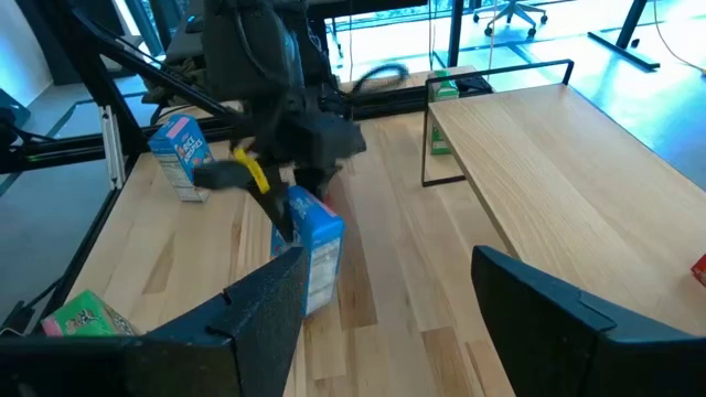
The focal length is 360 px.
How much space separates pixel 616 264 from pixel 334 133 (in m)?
0.251

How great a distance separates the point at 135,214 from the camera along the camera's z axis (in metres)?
0.590

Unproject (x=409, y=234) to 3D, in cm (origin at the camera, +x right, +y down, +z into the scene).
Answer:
(7.1, 5.0, 51.4)

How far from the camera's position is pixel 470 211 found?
1.770 feet

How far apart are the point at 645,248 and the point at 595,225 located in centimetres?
3.9

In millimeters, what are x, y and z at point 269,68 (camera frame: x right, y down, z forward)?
(-65, -95, 258)

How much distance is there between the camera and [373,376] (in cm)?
37.6

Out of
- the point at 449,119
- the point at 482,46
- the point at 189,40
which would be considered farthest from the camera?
the point at 482,46

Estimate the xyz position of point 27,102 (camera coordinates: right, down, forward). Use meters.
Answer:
(-2.884, -0.846, 3.062)

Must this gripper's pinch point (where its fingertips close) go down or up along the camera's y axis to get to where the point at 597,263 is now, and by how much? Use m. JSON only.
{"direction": "down", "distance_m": 0.032}

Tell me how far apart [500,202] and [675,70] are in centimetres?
325.5

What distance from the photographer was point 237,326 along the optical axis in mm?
61

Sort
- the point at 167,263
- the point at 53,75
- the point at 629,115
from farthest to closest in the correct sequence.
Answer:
the point at 53,75
the point at 629,115
the point at 167,263

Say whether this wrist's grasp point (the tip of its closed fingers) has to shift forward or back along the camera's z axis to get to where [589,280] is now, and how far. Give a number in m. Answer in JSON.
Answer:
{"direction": "forward", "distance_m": 0.164}

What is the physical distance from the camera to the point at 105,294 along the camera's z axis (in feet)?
1.564

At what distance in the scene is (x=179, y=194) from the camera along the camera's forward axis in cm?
58.9

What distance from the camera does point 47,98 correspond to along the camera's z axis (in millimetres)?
3113

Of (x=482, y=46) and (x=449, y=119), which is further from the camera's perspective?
(x=482, y=46)

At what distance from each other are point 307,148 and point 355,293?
218mm

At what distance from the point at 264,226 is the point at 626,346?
52.9cm

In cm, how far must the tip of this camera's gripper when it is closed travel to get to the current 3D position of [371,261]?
38.2

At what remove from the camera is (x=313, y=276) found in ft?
1.213

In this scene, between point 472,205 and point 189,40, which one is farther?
point 189,40

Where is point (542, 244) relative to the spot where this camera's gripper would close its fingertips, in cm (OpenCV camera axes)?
(14.4, 1.9, 19.3)

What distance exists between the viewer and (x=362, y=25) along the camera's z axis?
11.635 ft

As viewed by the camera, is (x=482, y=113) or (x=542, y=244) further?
(x=482, y=113)
